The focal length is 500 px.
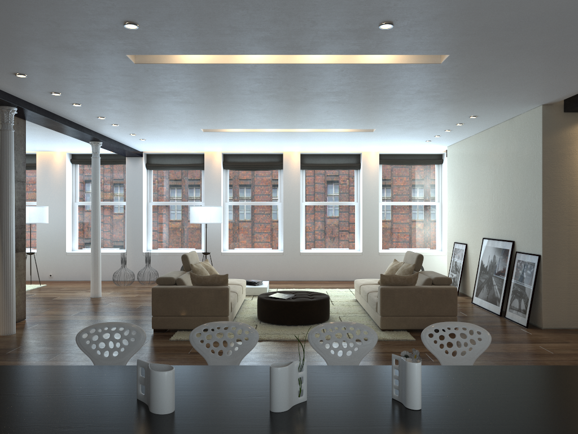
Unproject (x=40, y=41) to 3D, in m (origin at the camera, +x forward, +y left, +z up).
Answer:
(4.28, 2.12, 1.50)

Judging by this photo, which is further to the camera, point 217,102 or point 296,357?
point 217,102

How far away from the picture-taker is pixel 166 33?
13.4 feet

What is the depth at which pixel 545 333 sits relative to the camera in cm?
643

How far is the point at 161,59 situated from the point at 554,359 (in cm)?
507

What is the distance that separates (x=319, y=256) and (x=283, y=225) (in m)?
1.11

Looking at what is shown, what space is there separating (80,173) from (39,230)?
1639mm

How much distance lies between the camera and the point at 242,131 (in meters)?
8.84

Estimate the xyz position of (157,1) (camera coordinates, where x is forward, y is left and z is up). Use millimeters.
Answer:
(3486, 918, 1500)

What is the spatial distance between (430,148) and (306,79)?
20.6 feet

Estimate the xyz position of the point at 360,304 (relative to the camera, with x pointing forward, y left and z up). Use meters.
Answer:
(8.22, -1.18, -1.43)

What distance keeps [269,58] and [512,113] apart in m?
4.19

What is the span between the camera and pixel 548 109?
21.9 feet

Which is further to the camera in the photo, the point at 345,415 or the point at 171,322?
the point at 171,322

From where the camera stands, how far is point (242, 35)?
13.6 ft

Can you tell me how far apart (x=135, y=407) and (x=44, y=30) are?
333 centimetres

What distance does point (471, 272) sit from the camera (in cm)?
931

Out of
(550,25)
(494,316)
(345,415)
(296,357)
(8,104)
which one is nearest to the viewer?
(345,415)

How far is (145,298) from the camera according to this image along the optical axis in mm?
9245

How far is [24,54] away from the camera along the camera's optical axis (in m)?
4.63

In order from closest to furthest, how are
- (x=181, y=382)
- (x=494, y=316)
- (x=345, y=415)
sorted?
1. (x=345, y=415)
2. (x=181, y=382)
3. (x=494, y=316)

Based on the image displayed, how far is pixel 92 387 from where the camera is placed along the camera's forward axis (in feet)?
7.38

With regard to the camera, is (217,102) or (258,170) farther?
(258,170)
